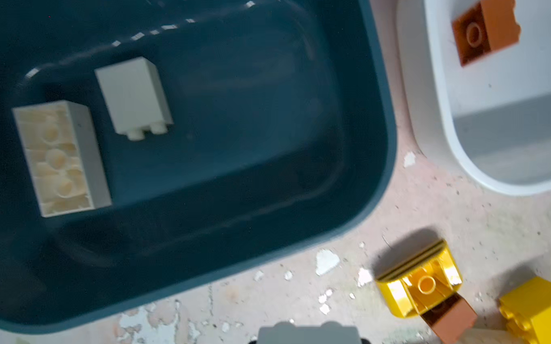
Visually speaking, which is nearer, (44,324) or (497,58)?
(44,324)

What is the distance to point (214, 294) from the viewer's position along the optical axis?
21.5cm

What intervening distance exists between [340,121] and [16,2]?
0.189 metres

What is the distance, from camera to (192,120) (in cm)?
20.5

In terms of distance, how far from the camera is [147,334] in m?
0.219

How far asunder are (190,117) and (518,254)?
0.285m

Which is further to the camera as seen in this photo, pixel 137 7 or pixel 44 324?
pixel 137 7

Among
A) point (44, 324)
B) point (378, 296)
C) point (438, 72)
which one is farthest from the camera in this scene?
point (378, 296)

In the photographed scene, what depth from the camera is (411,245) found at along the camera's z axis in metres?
0.208

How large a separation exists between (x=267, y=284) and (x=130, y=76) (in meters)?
0.165

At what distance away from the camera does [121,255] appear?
8.39 inches

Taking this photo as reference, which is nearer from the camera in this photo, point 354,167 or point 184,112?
point 354,167

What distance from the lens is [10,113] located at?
0.676 feet

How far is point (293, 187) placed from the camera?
205 millimetres

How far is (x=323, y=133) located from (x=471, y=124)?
4.65 inches

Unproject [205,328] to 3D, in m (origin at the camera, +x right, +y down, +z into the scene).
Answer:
(-0.054, 0.117, 0.217)

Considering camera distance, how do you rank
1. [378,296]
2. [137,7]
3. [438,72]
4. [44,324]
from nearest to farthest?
[438,72] < [44,324] < [137,7] < [378,296]

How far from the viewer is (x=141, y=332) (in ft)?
0.720

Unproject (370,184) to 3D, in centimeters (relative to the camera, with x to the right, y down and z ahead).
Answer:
(5.4, 0.7, 14.8)

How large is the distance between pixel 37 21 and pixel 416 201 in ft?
0.881

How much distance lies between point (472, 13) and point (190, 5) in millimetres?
185

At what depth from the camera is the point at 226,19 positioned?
0.200 m

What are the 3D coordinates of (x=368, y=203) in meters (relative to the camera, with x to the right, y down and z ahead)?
(0.050, 0.016, 0.140)
